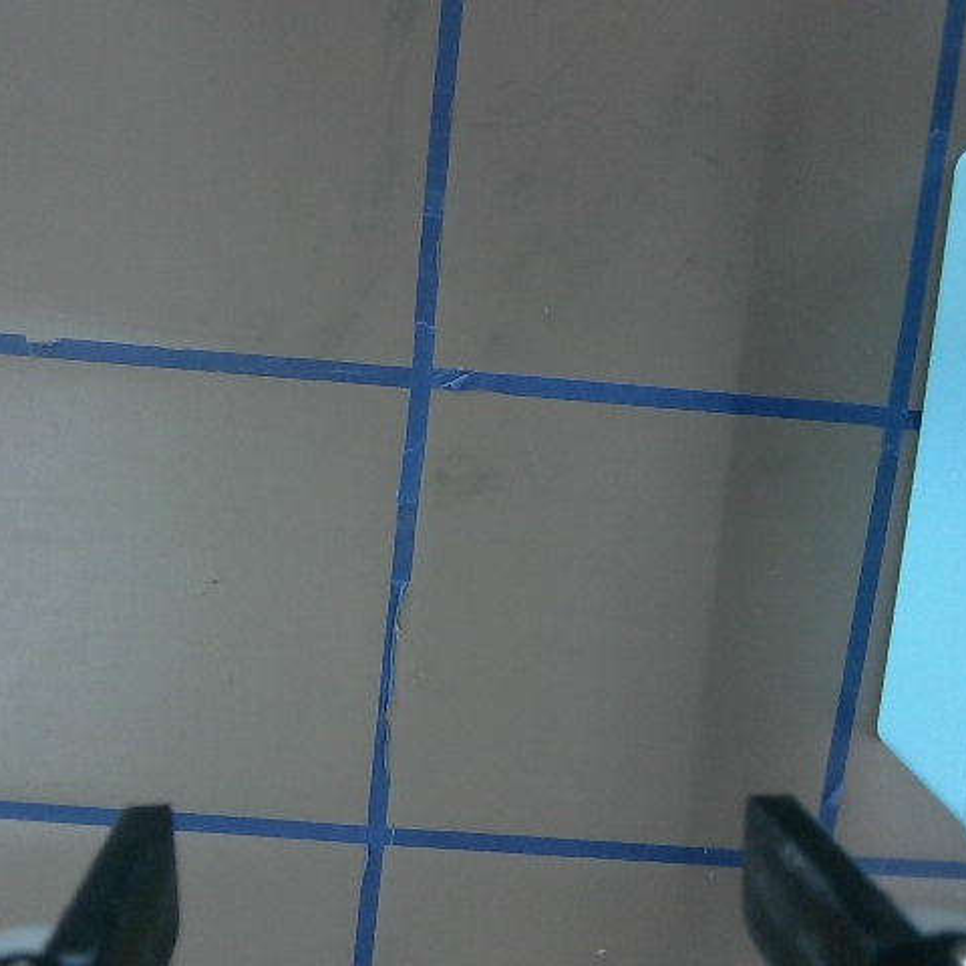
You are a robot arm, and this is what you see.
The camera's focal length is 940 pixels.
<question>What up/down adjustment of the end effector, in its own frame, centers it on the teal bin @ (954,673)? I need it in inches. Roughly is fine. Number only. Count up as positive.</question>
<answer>-2</answer>
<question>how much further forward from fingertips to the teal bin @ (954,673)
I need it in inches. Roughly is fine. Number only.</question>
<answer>10</answer>
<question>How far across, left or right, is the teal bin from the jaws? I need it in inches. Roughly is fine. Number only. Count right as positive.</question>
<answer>10</answer>
